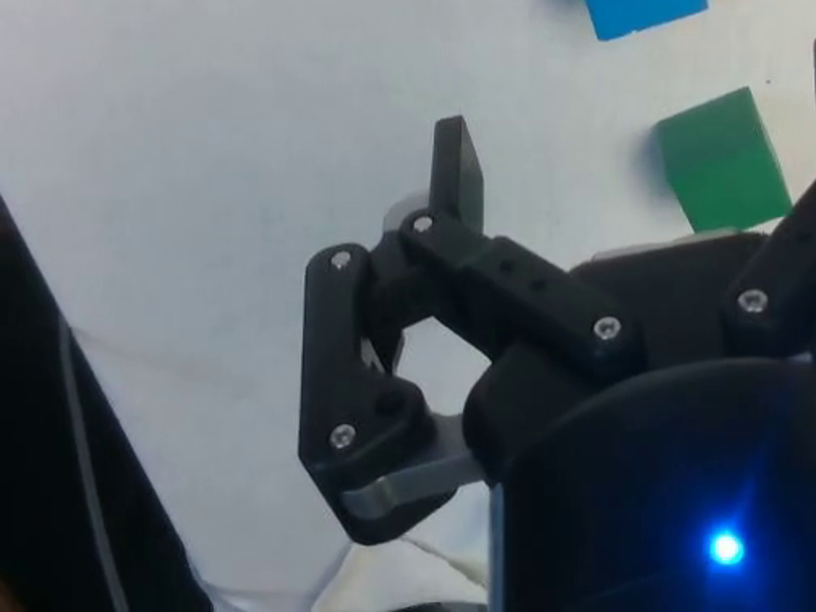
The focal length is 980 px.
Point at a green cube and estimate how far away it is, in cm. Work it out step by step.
Position in the image: (724, 175)
Opposite edges: (670, 187), (772, 148)
Size in the image = √((772 - 670)² + (187 - 148)²) = 109 px
Actual size ≈ 5.1 cm
Distance = focal length × actual size / size in the image = 980 × 5.1 / 109 = 45.9 cm
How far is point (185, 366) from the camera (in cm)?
64.4
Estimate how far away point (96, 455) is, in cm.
70.1
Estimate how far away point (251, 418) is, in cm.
67.7
